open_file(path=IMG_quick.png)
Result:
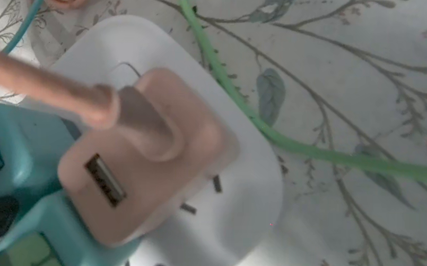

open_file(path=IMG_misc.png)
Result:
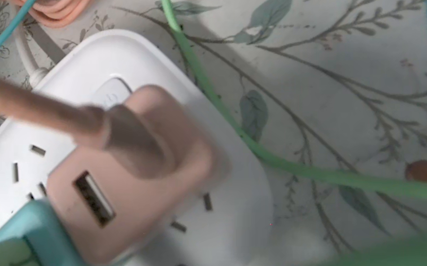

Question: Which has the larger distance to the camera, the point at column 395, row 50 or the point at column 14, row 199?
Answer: The point at column 395, row 50, it's more distant.

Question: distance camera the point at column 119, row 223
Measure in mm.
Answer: It's 84 millimetres away.

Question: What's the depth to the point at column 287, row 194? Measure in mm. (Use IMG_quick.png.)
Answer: It's roughly 157 millimetres from the lens.

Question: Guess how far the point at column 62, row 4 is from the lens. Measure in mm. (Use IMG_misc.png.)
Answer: The point at column 62, row 4 sits about 157 millimetres away.

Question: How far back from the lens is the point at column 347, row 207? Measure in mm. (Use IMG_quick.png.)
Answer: Depth: 156 millimetres.

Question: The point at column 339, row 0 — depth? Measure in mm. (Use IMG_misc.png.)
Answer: Estimated at 161 millimetres.

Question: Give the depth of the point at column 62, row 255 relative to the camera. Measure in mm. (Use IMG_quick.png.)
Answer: It's about 87 millimetres away.

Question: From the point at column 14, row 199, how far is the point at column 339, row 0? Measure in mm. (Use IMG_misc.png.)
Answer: Close to 150 millimetres.

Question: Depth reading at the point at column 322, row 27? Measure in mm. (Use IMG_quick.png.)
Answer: 159 millimetres or so.

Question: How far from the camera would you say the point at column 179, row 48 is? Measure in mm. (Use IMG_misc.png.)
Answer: It's about 165 millimetres away.

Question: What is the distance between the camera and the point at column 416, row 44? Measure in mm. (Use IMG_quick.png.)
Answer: Around 156 millimetres.

